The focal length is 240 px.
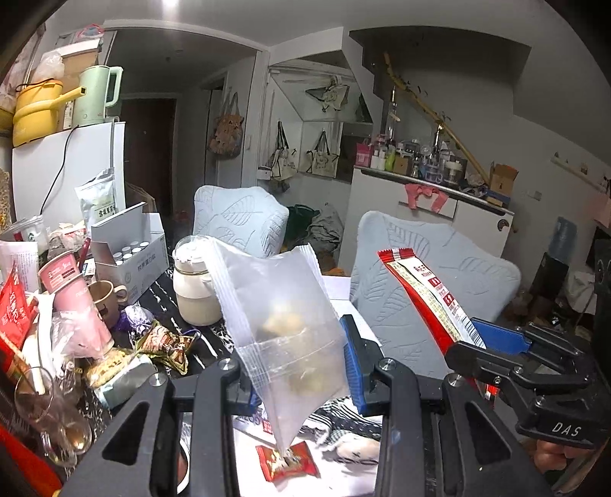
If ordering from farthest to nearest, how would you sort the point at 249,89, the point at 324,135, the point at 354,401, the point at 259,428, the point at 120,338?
the point at 324,135, the point at 249,89, the point at 120,338, the point at 259,428, the point at 354,401

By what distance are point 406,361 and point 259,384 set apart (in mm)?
549

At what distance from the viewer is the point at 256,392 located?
73 millimetres

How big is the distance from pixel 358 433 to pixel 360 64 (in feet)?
6.214

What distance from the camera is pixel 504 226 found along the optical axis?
3.335 feet

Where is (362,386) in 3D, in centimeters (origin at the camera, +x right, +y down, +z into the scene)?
(2.0, 4.5, 7.2)

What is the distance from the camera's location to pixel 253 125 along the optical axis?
167.0 centimetres

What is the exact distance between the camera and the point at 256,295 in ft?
0.287

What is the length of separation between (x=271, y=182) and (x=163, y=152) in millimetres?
2235

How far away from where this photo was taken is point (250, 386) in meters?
0.072

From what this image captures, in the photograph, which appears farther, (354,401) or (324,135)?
(324,135)

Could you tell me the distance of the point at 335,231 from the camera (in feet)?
6.683

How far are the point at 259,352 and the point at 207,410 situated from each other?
0.029 meters

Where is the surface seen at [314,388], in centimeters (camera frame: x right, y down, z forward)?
(0.5, 6.1, 9.9)

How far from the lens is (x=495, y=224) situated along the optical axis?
1052mm

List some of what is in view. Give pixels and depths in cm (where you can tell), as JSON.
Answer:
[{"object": "glass", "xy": [49, 412]}, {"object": "small red packet", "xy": [285, 460]}, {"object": "white box", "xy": [129, 247], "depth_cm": 45.6}, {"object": "cluttered table", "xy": [198, 344], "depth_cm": 36.9}, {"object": "clear zip bag", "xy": [282, 317]}, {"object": "mug", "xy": [105, 299], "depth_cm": 31.6}]

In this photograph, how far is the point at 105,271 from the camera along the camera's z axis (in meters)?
0.364
